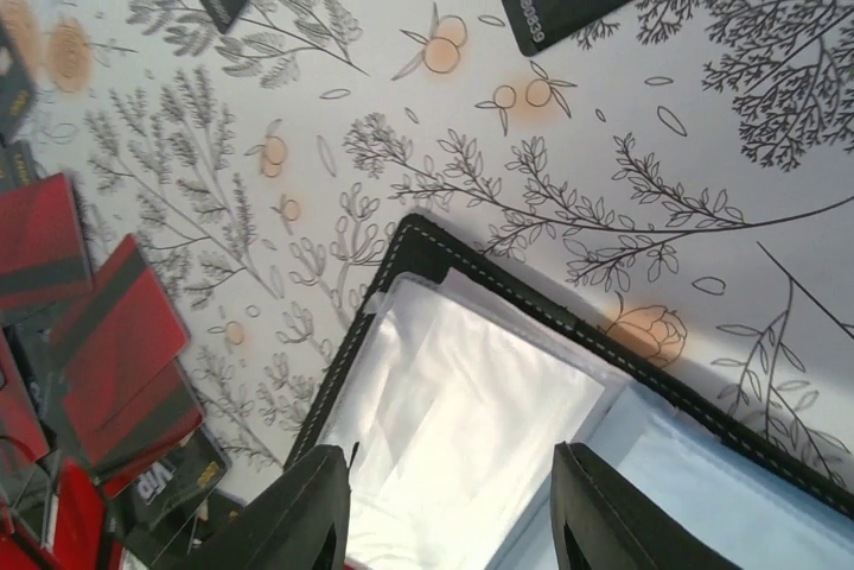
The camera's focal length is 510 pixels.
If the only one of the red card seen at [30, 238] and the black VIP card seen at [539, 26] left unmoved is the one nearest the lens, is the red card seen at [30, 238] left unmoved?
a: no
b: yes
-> a
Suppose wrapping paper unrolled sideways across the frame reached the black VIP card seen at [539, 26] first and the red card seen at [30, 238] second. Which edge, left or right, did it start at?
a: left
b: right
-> b
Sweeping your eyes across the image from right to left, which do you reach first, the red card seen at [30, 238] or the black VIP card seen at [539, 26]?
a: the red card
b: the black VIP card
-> b
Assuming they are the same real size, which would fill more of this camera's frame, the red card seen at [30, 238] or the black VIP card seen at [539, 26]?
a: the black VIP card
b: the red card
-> a
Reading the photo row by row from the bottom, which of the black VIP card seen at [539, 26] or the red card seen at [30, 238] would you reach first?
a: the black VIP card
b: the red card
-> b
